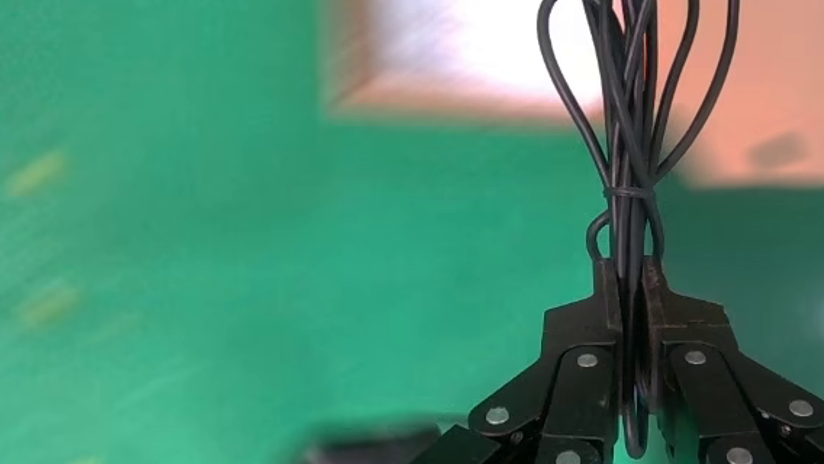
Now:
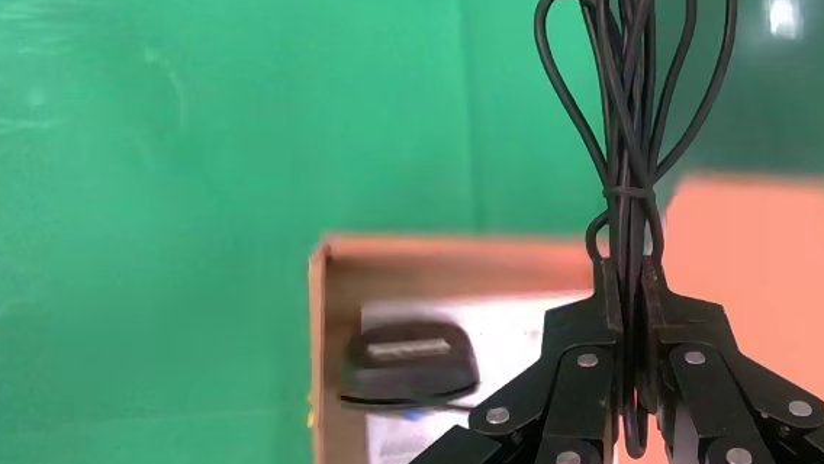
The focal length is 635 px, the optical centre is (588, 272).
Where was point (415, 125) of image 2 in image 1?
out of view
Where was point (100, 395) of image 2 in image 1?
out of view
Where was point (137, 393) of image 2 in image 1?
out of view
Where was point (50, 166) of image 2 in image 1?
out of view
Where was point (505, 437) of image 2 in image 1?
on the gripper
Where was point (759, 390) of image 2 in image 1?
on the gripper
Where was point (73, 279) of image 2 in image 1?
out of view
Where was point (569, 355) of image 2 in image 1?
on the gripper
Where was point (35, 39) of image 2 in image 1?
out of view
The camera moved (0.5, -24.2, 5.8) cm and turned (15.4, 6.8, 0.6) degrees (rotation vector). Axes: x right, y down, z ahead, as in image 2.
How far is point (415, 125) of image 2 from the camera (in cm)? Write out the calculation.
In image 1: out of view, so can't triangulate
Depth by eye ≈ 38.5 cm
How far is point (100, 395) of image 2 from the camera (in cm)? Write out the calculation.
In image 1: out of view, so can't triangulate
Depth by eye ≈ 27.4 cm
